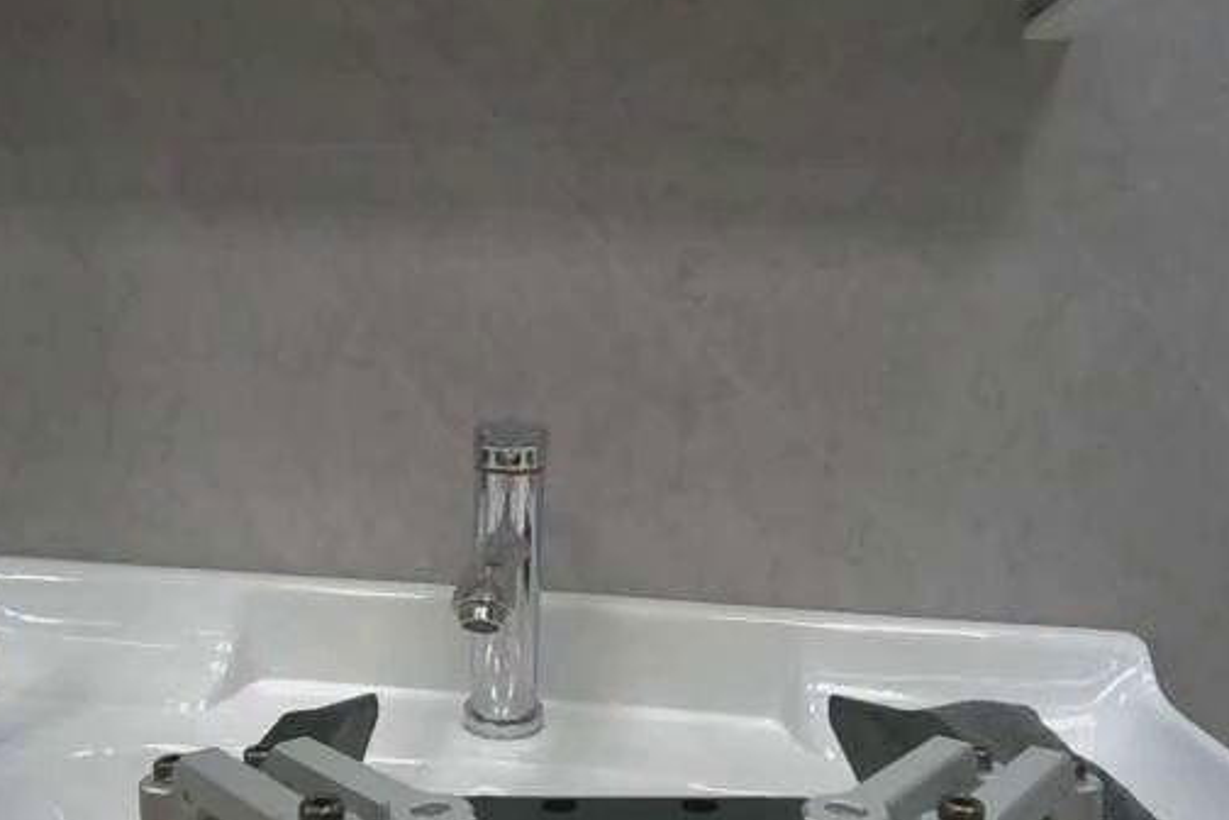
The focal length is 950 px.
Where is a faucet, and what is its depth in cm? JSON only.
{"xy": [491, 599], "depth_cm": 44.7}
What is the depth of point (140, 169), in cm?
59.8
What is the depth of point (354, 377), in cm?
60.9
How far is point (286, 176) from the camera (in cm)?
59.1
